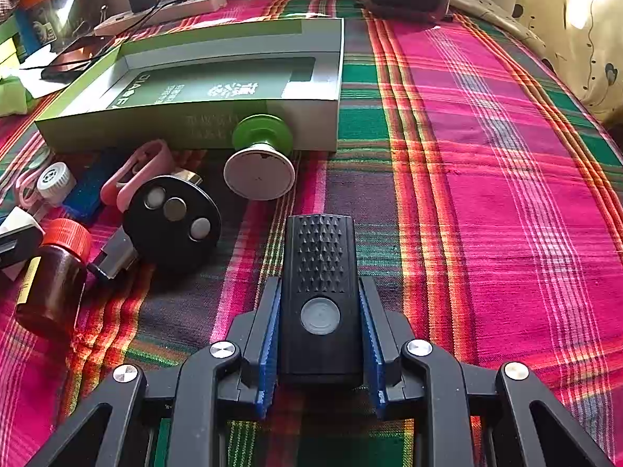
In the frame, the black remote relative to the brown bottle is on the right.
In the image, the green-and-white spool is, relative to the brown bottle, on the right.
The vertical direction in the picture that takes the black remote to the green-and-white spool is up.
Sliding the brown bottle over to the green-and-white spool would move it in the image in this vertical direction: up.
